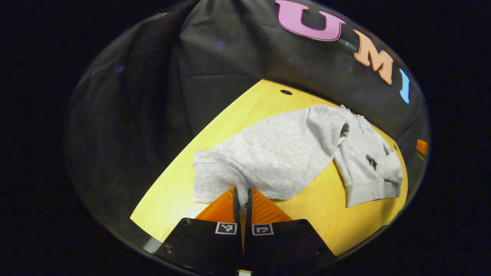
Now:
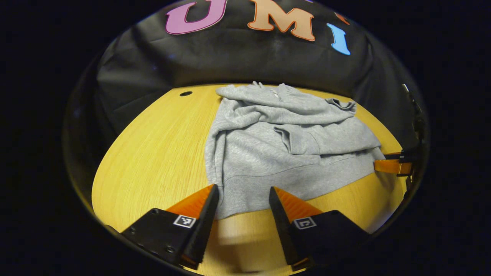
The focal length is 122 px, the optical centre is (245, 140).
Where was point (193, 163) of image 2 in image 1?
[335, 170]
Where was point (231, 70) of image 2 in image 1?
[328, 87]
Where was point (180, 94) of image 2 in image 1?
[280, 90]
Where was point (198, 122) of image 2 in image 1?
hidden
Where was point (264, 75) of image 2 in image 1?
[350, 101]
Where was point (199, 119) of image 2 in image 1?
hidden
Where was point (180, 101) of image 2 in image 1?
[290, 101]
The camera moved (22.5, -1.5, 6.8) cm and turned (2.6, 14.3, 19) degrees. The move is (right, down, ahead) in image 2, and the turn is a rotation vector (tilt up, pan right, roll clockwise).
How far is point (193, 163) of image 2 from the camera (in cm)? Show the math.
Match in image 1: (335, 170)
Lens distortion: too large to triangulate
Estimated depth ≈ 17.1 cm
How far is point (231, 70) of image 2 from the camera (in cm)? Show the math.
Match in image 1: (328, 87)
Lens distortion: too large to triangulate
Estimated depth ≈ 45.4 cm
